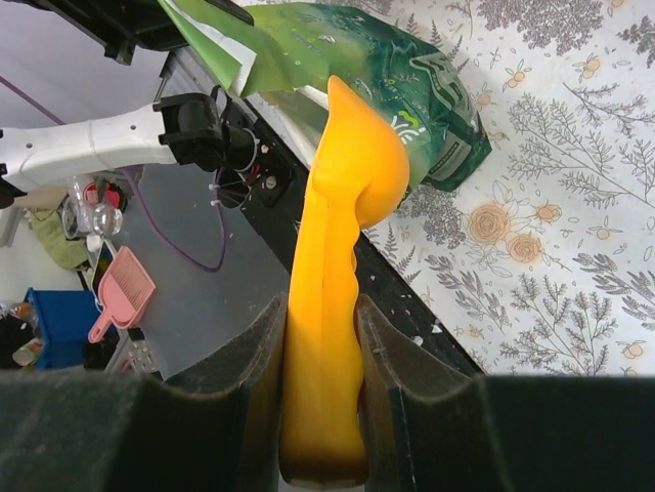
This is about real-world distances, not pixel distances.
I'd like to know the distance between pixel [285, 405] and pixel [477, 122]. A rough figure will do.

About 36 centimetres.

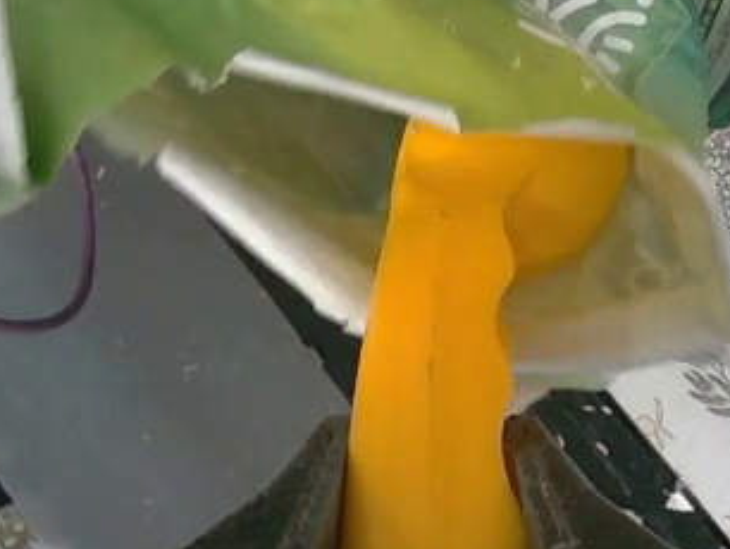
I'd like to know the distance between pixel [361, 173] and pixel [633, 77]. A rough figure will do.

About 6 centimetres.

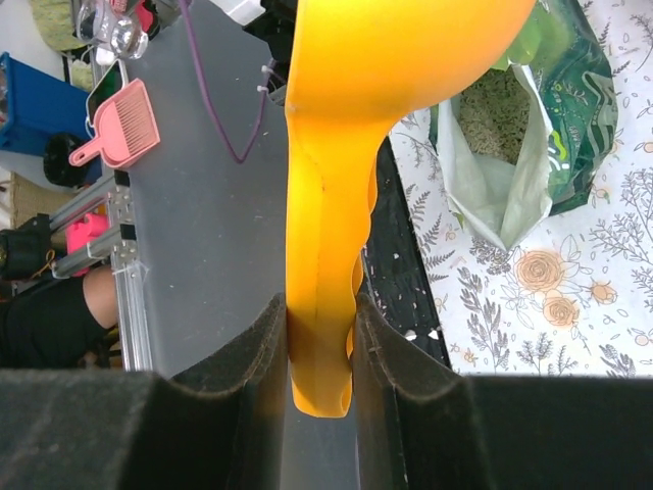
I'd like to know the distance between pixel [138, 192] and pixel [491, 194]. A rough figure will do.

About 65 centimetres.

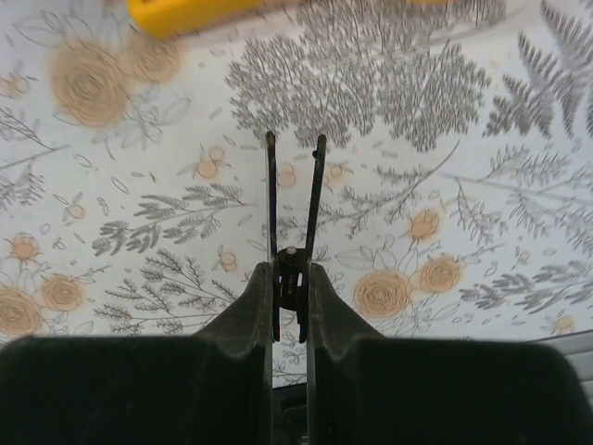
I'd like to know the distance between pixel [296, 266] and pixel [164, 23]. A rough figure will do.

About 13 centimetres.

